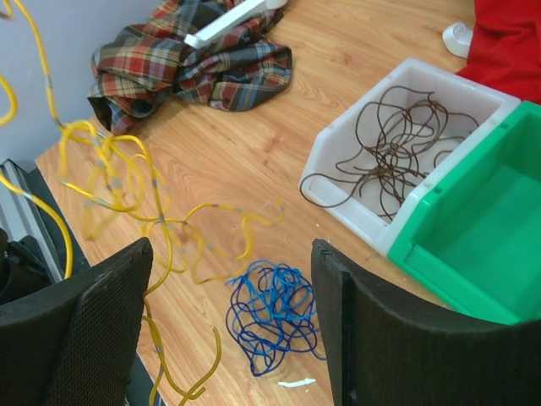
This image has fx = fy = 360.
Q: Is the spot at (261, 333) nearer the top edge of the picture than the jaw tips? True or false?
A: False.
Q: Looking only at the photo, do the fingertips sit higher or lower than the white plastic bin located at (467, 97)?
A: Lower.
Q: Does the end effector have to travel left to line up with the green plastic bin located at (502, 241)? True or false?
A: False.
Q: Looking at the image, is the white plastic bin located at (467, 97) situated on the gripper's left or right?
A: Right.
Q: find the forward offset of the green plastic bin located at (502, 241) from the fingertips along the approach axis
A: 11.0cm.
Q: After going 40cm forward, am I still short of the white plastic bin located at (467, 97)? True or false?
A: False.
